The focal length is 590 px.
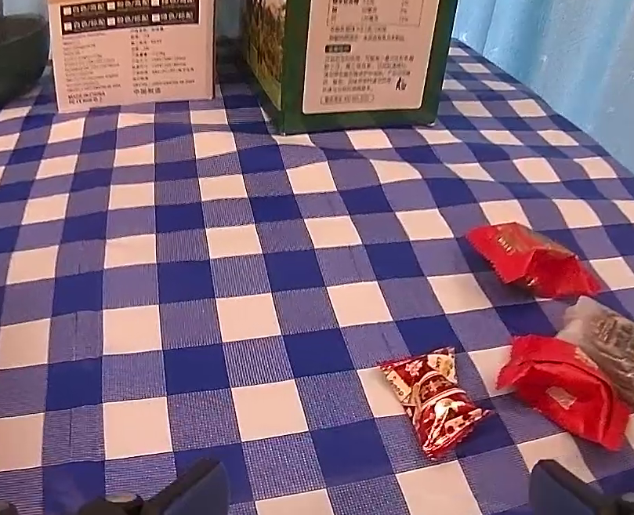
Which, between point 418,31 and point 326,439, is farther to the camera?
point 418,31

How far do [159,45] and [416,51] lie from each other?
0.650 ft

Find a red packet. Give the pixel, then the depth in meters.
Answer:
[565,389], 0.232 meters

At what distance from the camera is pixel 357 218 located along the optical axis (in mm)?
343

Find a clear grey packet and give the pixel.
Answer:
[628, 353]

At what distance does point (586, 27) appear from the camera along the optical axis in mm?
691

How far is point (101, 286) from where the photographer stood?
0.286 meters

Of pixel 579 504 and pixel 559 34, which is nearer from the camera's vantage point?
pixel 579 504

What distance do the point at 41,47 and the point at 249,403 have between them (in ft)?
1.335

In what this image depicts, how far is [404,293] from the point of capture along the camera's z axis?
0.299m

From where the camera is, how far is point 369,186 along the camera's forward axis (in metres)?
0.370

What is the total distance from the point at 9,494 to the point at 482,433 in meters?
0.198

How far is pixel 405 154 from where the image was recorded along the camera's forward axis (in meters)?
0.411

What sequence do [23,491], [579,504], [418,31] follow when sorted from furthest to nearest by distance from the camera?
1. [418,31]
2. [23,491]
3. [579,504]

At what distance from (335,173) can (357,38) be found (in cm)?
10.1

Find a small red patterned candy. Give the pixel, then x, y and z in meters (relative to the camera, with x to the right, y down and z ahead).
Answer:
(433,404), at (0.047, 0.059, 0.228)

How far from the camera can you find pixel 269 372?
25.4 cm

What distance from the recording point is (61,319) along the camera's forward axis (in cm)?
26.8

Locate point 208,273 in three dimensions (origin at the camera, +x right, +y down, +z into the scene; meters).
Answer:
(-0.056, 0.007, 0.298)

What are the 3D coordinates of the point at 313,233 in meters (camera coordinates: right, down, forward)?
(-0.002, -0.013, 0.329)
